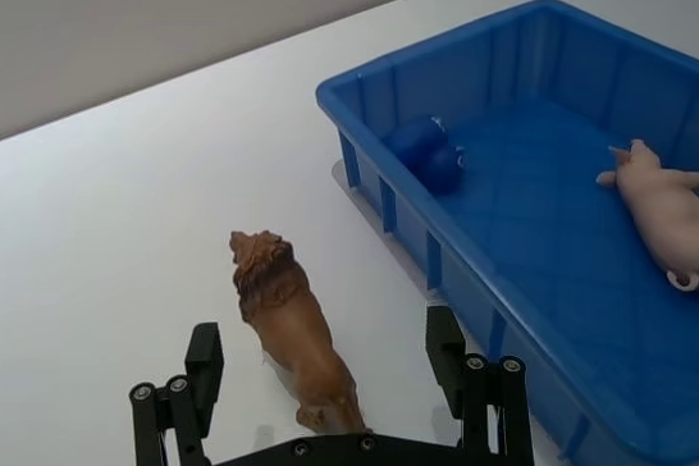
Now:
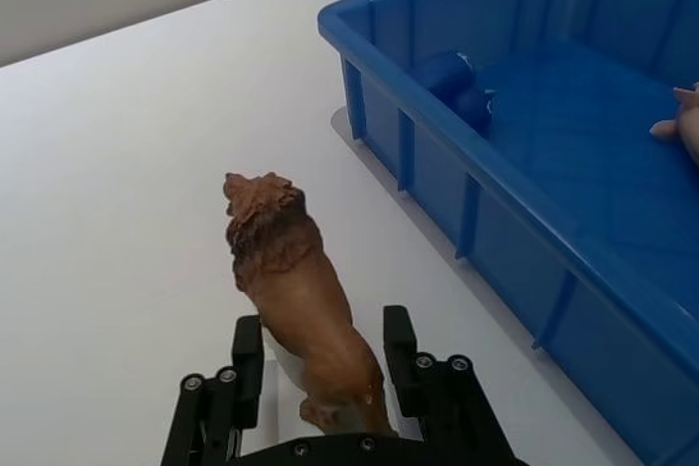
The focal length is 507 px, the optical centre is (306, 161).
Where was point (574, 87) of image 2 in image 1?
[537, 141]
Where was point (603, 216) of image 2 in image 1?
[550, 255]
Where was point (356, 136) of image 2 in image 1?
[352, 184]
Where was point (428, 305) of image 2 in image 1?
[404, 328]
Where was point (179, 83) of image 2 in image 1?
[203, 136]
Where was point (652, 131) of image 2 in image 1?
[597, 179]
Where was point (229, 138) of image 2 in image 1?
[246, 186]
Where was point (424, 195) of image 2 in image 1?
[403, 237]
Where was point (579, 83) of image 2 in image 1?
[542, 137]
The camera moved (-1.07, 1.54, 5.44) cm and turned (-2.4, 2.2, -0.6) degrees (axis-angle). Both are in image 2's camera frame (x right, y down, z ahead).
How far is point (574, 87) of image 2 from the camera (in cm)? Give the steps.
In image 1: (537, 141)
Lens distortion: small
With the camera's turn undone = (537, 141) rotated by (2.4, -2.2, 0.6) degrees = (515, 122)
Shift in x = 515 - 574 = -59 px
Pixels from centre = 515 - 306 = 209 px
Depth = (focal length * move right - pixels from centre * move ahead) / shift = (507 * (-1.07) - 209 * 5.44) / (-59) = (-542.49 - 1136.96) / (-59) = -1679.45 / (-59) = 28.5 cm
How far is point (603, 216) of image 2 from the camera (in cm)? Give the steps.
In image 1: (550, 255)
Lens distortion: small
With the camera's turn undone = (550, 255) rotated by (2.4, -2.2, 0.6) degrees = (524, 234)
Shift in x = 524 - 603 = -79 px
Pixels from centre = 524 - 306 = 218 px
Depth = (focal length * move right - pixels from centre * move ahead) / shift = (507 * (-1.07) - 218 * 5.44) / (-79) = (-542.49 - 1185.92) / (-79) = -1728.41 / (-79) = 21.9 cm
